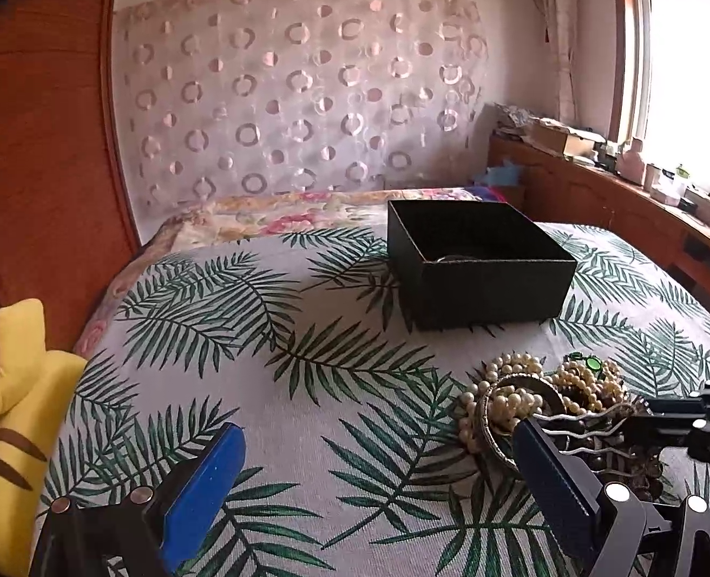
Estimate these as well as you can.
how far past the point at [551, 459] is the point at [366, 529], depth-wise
4.7 centimeters
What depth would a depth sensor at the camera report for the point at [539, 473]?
7.6 centimeters
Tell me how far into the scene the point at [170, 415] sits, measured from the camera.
17.5 centimeters
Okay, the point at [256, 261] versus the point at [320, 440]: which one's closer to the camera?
the point at [320, 440]
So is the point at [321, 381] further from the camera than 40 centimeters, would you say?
no
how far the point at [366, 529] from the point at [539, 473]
8.7 centimeters
